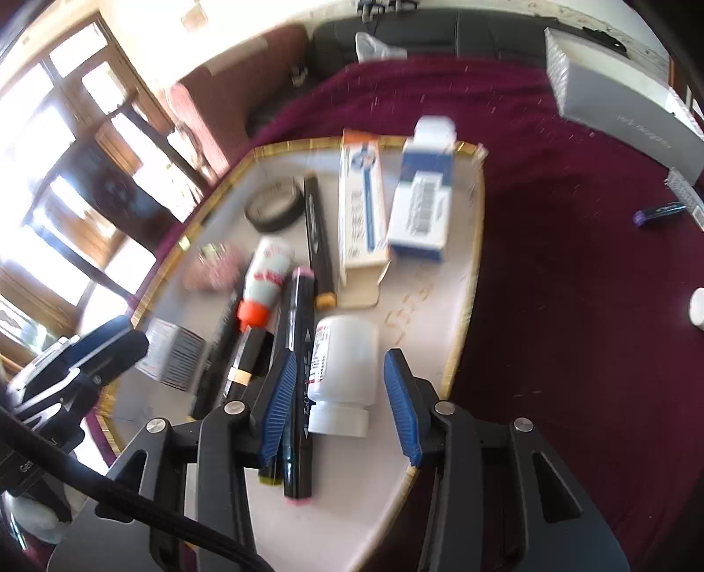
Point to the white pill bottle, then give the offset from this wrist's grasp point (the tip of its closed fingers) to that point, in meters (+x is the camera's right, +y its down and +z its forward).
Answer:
(343, 374), offset (0.002, 0.003, -0.006)

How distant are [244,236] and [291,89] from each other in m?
1.33

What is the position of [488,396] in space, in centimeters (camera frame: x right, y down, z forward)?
(8.2, 5.9, 12.4)

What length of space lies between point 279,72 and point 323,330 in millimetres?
1568

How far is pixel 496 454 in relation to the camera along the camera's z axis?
62 millimetres

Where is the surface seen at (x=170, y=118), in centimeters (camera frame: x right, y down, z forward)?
(-189.5, -193.7, 217.6)

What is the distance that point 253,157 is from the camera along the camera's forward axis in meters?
0.26

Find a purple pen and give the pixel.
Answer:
[658, 214]

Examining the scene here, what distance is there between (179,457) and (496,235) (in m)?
0.22

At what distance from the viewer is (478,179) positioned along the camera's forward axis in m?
0.15

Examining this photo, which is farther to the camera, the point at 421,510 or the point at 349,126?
the point at 349,126

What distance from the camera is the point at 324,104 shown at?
14.12 inches

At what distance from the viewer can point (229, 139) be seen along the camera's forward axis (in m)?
1.10

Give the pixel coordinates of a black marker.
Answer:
[299, 374]

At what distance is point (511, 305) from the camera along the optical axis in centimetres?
14.4

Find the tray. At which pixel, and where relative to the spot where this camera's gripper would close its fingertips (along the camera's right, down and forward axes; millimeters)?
(467, 317), offset (56, -24, -18)

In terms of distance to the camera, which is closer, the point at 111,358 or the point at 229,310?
the point at 111,358

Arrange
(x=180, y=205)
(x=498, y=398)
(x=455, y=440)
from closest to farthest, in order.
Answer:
(x=455, y=440)
(x=498, y=398)
(x=180, y=205)

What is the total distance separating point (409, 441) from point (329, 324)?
0.251 ft

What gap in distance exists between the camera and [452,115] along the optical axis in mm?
260

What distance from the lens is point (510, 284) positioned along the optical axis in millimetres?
151
